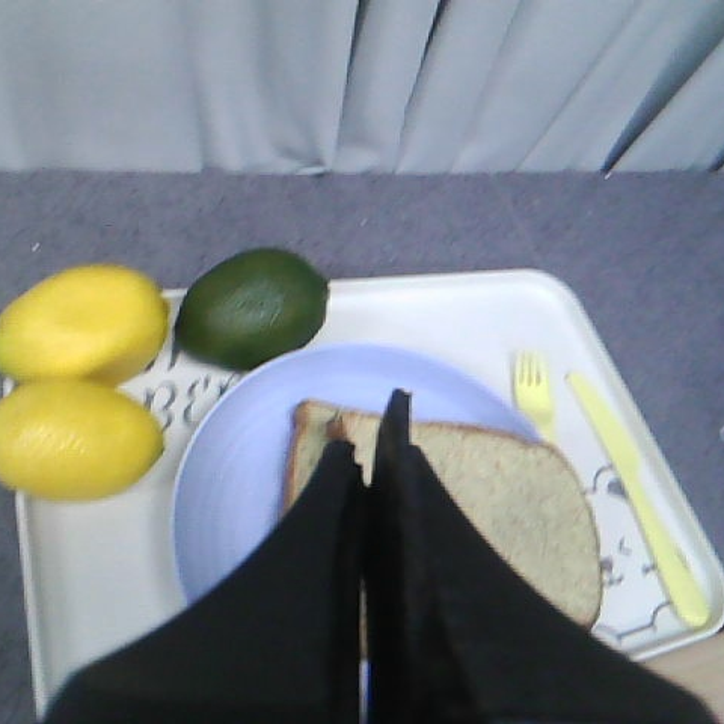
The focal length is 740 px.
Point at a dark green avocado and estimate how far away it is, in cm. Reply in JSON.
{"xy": [251, 306], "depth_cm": 38.9}
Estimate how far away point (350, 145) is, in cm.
53.5
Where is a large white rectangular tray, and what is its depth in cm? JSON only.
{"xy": [395, 309], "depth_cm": 49.4}
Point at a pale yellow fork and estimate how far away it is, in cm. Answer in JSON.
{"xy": [534, 397], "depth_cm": 48.7}
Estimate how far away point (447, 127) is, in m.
0.55
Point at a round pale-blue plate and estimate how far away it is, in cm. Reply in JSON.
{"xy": [239, 484], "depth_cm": 39.6}
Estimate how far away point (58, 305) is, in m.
0.35
